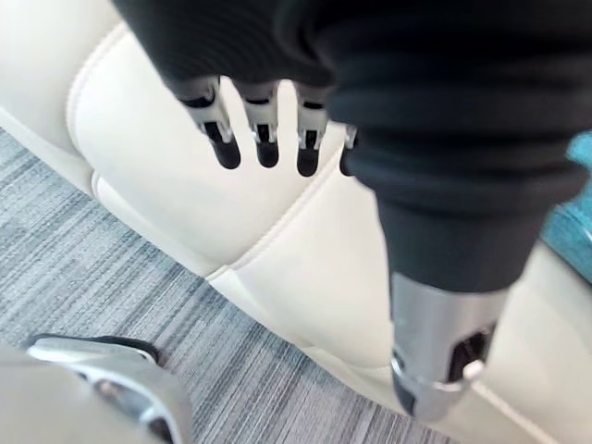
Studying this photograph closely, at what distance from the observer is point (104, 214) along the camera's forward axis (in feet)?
1.721

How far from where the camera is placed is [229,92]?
8.47 inches

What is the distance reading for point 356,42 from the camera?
3.9 centimetres

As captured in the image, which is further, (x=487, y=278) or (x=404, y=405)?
(x=404, y=405)

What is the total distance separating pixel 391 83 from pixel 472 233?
0.024 m

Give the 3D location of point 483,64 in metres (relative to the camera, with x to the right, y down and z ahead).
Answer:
(0.022, -0.020, 0.034)

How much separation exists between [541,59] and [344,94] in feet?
0.085

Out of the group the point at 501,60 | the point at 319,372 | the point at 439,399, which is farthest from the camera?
the point at 319,372

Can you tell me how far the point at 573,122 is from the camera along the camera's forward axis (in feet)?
0.115

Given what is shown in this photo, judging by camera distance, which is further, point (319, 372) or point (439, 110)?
point (319, 372)

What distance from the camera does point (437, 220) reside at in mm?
41

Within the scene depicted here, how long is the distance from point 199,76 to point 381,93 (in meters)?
0.048

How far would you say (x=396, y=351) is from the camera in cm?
6.2

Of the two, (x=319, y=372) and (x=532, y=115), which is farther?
(x=319, y=372)

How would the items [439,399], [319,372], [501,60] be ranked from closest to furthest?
[501,60] → [439,399] → [319,372]

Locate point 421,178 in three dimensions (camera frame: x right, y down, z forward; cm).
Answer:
(1.7, -0.7, 4.0)

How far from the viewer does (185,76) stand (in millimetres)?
67

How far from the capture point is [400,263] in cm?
4.9

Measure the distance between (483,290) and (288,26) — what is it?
54 mm

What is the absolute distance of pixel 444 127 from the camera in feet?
0.121

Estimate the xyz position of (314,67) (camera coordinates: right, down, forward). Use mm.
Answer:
(2, -35, 61)
